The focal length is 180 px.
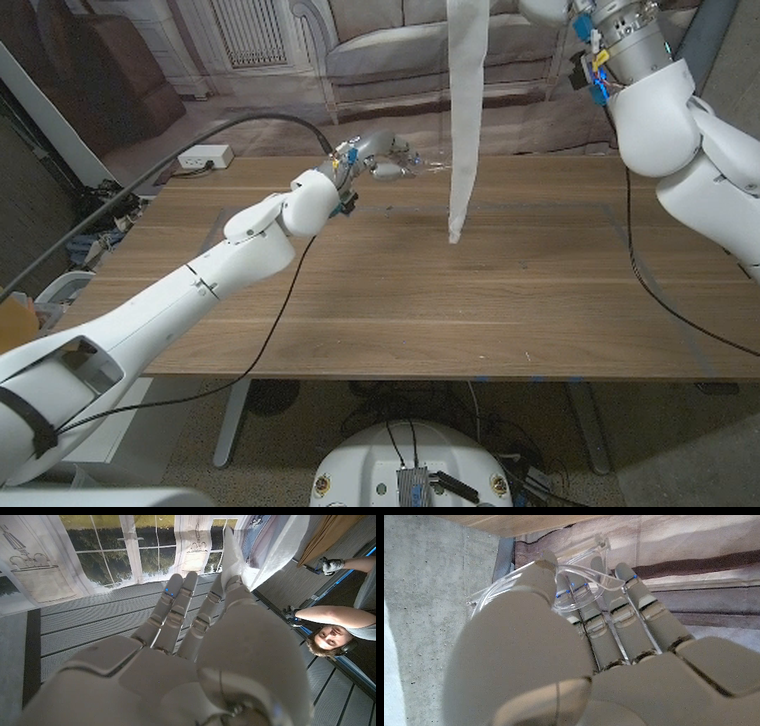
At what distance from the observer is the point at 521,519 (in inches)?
25.54

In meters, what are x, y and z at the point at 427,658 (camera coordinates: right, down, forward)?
(-0.541, 0.134, 0.731)

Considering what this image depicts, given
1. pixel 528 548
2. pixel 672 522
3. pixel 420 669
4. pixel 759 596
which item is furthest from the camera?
pixel 528 548

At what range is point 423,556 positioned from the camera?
68.7cm

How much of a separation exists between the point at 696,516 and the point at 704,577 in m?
0.136

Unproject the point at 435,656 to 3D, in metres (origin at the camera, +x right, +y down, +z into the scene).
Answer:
(-0.527, 0.132, 0.749)

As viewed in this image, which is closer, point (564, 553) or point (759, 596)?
point (759, 596)

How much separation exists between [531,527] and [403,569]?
44.7 cm

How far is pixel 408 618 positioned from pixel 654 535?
833 millimetres

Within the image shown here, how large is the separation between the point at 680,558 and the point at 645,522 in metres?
0.137

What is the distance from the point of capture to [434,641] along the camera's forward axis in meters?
0.741

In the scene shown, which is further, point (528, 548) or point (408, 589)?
point (528, 548)

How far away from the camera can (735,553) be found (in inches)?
13.99

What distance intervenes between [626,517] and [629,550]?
0.298ft

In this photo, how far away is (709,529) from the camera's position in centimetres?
38.8

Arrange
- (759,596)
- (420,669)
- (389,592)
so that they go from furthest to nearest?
(420,669) > (389,592) > (759,596)

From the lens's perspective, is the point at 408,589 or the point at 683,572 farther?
the point at 408,589

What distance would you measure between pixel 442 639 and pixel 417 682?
0.160 metres

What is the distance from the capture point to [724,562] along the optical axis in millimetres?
366

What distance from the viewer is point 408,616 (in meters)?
0.677

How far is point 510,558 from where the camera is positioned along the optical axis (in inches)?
34.70

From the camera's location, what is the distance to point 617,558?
1.770 ft

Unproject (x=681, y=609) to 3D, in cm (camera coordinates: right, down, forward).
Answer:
(25.5, -2.4, 41.1)
